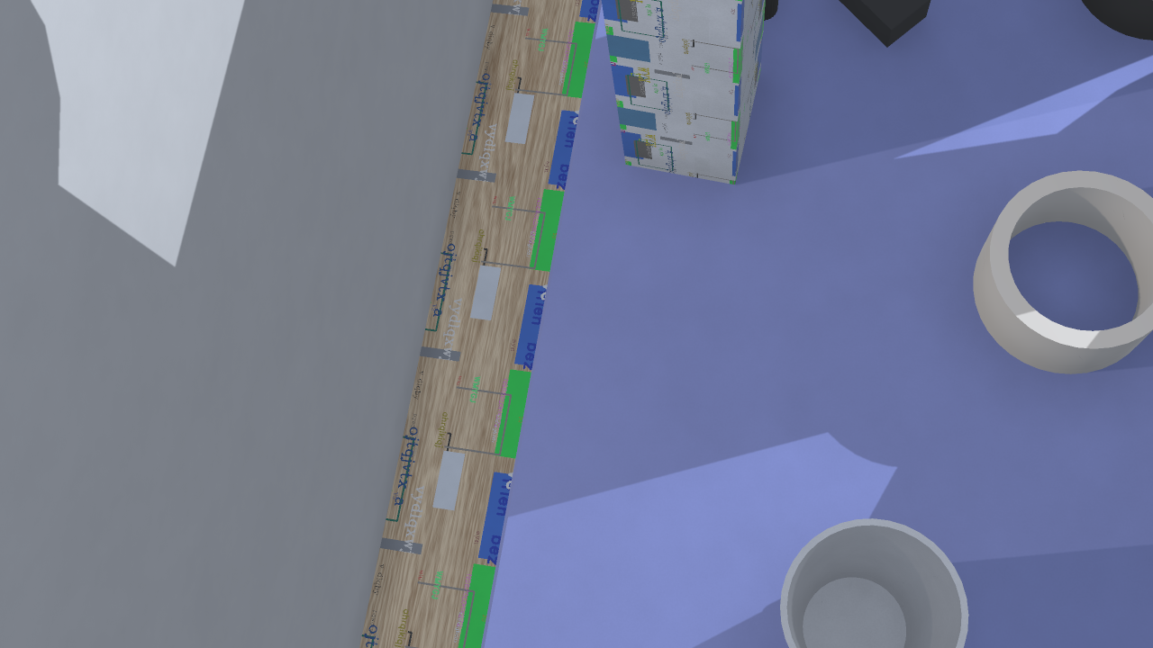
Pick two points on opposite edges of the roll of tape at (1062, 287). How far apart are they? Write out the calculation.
Physical span: about 10.2 cm
Edge pixels: (1062, 172), (1062, 373)
Apparent span = 373 - 172 = 201 px
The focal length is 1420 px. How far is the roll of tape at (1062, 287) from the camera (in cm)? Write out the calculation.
Distance from the camera = focal length * physical span / apparent span = 1420 * 10.2 / 201 = 72.1 cm
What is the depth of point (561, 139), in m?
1.73
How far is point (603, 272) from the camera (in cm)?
77.9
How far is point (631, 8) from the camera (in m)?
0.62
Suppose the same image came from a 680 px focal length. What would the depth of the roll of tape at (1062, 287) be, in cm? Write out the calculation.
Distance from the camera = focal length * physical span / apparent span = 680 * 10.2 / 201 = 34.5 cm
